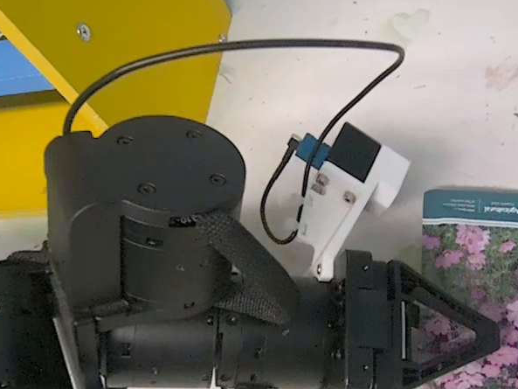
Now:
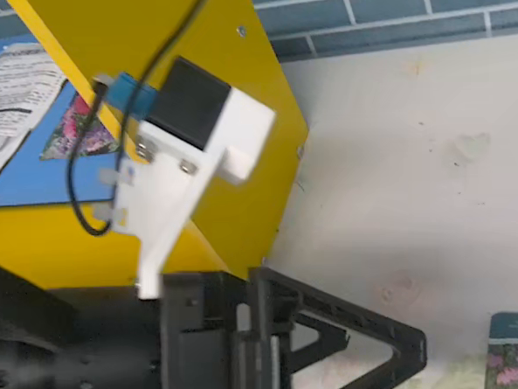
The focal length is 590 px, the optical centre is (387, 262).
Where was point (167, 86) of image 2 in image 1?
moved
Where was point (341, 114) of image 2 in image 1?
out of view
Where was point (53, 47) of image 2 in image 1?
out of view
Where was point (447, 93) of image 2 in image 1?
out of view
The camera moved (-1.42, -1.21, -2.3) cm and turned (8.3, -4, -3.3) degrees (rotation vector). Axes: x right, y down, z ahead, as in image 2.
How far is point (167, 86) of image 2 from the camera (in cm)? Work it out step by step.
In image 1: it moved, so can't triangulate
Depth ~ 23.2 cm
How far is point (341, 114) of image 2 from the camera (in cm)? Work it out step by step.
In image 1: out of view, so can't triangulate
Depth ~ 61.9 cm
